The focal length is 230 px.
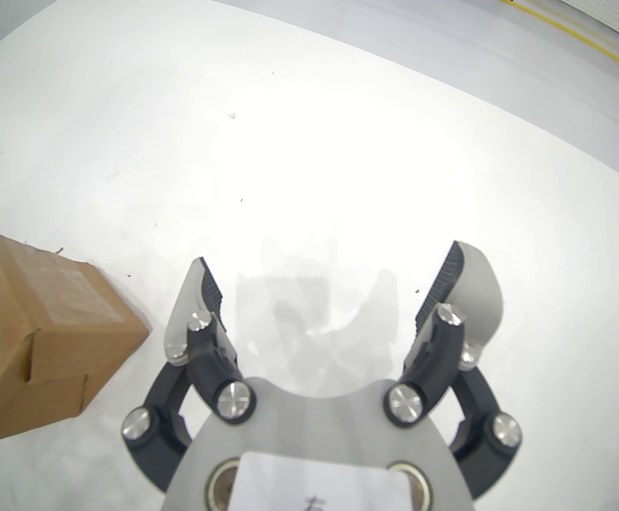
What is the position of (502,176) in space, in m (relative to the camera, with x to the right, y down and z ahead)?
(0.192, -0.069, 0.234)

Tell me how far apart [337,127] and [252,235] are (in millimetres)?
148

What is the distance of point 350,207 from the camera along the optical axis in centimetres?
21.5

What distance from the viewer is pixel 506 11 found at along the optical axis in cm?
166.1

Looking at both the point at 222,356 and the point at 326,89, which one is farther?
the point at 326,89

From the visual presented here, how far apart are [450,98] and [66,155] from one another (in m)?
0.438

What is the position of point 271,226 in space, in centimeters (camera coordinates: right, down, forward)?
(-3.8, -1.6, 20.5)

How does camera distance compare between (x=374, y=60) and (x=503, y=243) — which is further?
(x=374, y=60)

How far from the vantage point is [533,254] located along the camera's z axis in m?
0.205

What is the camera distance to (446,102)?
0.884 ft

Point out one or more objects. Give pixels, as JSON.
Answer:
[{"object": "carton", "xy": [52, 338]}]

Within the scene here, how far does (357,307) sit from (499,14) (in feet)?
8.901

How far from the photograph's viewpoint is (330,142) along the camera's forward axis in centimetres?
24.1

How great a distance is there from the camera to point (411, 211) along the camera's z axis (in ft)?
0.709

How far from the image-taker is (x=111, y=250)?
191 millimetres

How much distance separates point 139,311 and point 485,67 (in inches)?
80.01

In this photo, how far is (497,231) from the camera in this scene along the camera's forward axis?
21.2 centimetres

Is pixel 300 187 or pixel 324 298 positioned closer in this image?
pixel 324 298
